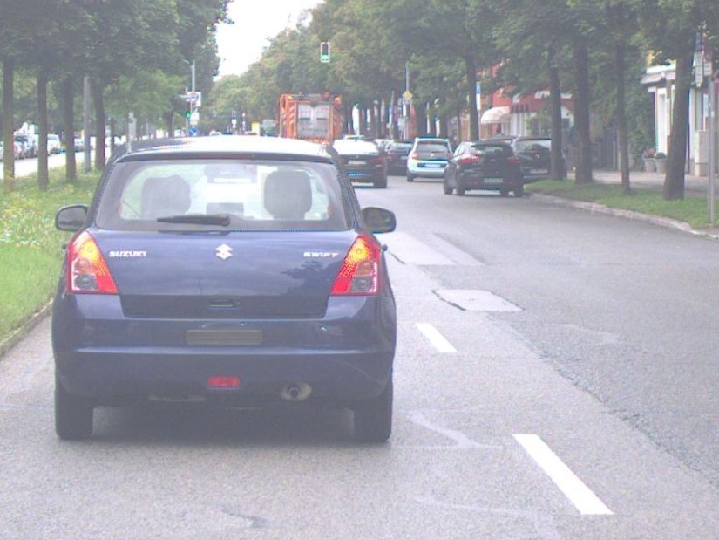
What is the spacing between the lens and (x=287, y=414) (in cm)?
1446

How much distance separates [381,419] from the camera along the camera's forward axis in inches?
549

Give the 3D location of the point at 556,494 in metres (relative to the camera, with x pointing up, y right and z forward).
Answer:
(-0.94, 0.83, 12.73)

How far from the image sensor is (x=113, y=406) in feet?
45.2

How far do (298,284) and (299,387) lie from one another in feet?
1.55

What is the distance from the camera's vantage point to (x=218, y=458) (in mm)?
14044

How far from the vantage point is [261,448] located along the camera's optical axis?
14.6 meters

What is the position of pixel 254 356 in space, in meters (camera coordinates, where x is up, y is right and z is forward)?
(-0.39, -0.48, 13.69)

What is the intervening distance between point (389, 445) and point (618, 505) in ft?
6.46

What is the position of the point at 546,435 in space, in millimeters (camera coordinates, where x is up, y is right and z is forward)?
(-842, 958, 15411)

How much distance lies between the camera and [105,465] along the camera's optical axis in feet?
45.0

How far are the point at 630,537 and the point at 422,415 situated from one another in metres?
4.93

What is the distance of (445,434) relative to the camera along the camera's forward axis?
15363mm

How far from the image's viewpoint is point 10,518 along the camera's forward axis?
11834 mm

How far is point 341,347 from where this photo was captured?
540 inches
